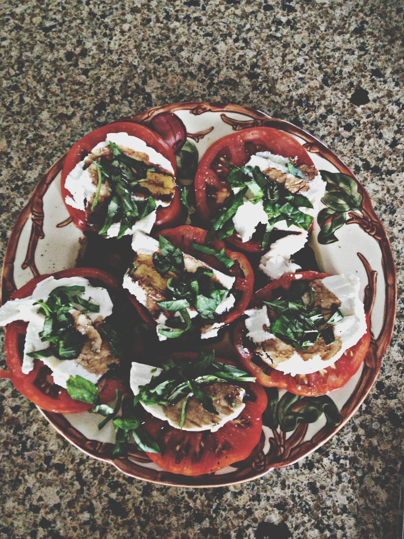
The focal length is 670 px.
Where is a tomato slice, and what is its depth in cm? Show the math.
Position in the image: (298, 381)
Endpoints: (241, 319), (346, 381)
Apparent size = √((346 − 241)² + (381 − 319)²) = 122 px
Real size ≈ 8.5 cm
Distance from the camera = focal length × real size ÷ apparent size = 670 × 8.5 ÷ 122 = 46.7 cm
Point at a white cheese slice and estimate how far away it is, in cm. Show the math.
Position in the image: (341, 327)
Endpoints: (260, 354), (362, 304)
Apparent size = √((362 − 260)² + (354 − 304)²) = 114 px
Real size ≈ 7.8 cm
Distance from the camera = focal length × real size ÷ apparent size = 670 × 7.8 ÷ 114 = 45.8 cm
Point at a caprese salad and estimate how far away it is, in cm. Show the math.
Position in the image: (120, 180)
Endpoints: (61, 176), (178, 188)
Apparent size = √((178 − 61)² + (188 − 176)²) = 118 px
Real size ≈ 8.2 cm
Distance from the camera = focal length × real size ÷ apparent size = 670 × 8.2 ÷ 118 = 46.6 cm
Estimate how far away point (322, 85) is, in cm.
54.5
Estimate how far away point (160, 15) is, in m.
0.552
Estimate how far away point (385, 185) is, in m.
0.534
